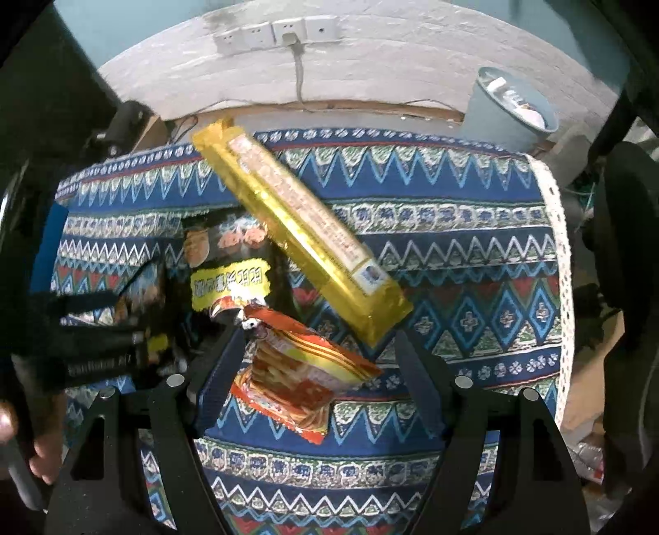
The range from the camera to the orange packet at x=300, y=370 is 0.13 metres.
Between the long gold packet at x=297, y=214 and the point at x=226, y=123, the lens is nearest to the long gold packet at x=297, y=214.
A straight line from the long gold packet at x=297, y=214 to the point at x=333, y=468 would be 0.19 metres long.
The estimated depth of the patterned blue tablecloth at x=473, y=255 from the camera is 0.17 metres.
